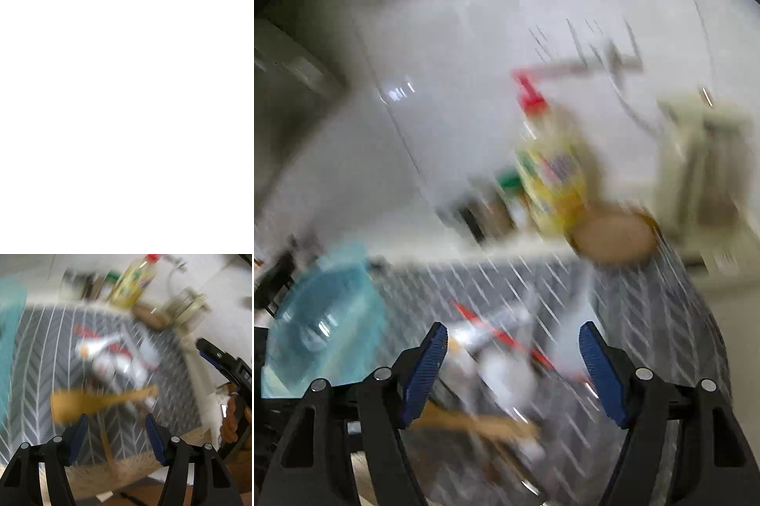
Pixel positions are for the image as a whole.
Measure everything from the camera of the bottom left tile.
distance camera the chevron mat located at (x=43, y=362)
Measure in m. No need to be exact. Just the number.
0.17
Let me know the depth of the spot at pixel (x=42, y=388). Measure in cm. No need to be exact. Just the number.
15
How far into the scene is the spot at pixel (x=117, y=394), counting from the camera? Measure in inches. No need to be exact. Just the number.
8
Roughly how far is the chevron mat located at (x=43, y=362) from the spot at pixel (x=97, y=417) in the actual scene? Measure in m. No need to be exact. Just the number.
0.13
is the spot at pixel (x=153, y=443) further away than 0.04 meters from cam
Yes.
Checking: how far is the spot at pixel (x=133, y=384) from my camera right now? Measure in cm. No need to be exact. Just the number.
24
